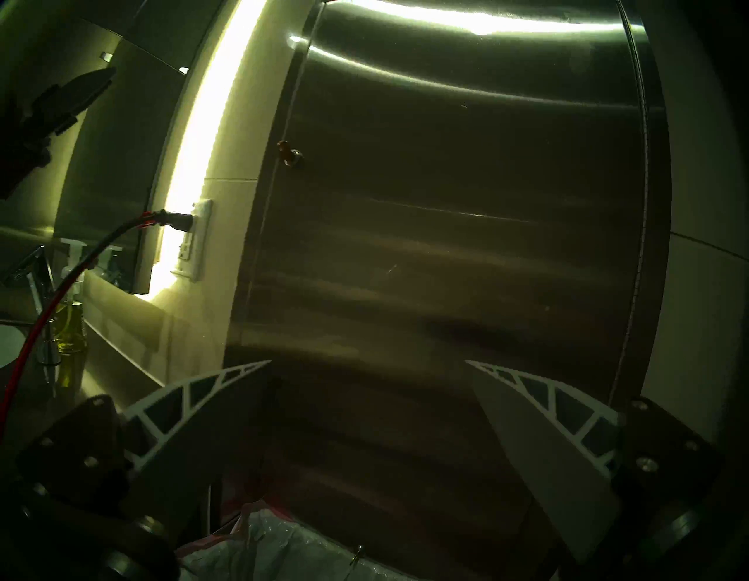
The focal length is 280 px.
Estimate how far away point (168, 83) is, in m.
0.37
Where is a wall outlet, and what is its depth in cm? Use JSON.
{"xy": [188, 267], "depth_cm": 39.2}
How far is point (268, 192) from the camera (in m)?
0.34
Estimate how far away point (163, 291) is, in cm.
42.1
